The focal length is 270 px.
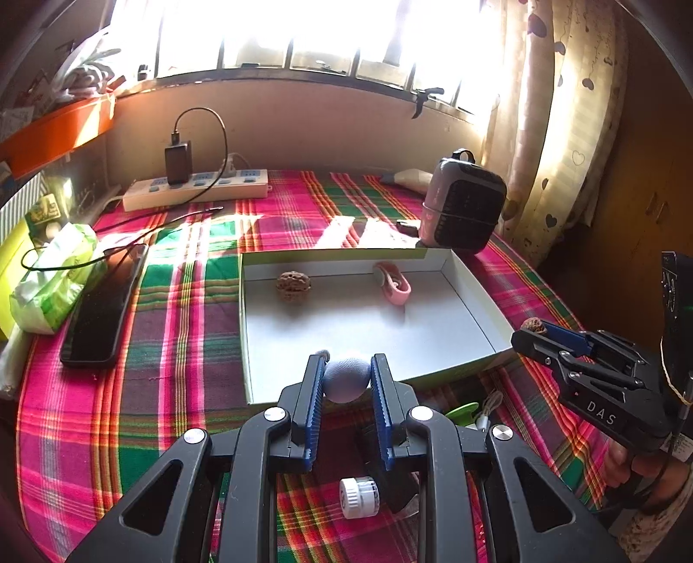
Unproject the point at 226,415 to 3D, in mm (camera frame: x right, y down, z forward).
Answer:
(-83, 84, 159)

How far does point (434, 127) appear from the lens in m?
0.541

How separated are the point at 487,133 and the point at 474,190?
335 mm

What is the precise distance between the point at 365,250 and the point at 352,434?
0.580 feet

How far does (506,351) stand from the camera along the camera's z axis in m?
0.208

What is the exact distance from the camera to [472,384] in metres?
0.215

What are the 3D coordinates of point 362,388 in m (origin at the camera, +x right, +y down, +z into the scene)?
(0.007, 0.041, 0.111)

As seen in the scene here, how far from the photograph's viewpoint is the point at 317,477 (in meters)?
0.142

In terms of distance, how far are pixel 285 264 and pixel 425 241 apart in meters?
0.204

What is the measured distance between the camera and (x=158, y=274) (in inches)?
9.24

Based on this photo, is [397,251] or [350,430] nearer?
[350,430]

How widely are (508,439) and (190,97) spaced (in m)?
0.621

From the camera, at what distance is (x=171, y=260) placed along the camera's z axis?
0.254 m

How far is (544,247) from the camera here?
781mm

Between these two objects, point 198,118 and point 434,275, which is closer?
point 434,275

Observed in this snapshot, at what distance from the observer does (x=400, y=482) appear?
0.413 ft

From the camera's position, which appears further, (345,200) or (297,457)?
(345,200)

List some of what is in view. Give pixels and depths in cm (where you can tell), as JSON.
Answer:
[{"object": "phone", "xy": [103, 303]}, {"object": "white cap", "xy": [358, 496], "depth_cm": 11.6}, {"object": "pale blue-grey ball", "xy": [347, 377], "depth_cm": 10.5}, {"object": "shallow white box", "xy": [425, 337], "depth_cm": 24.6}, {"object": "green spool", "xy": [461, 412], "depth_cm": 16.7}]
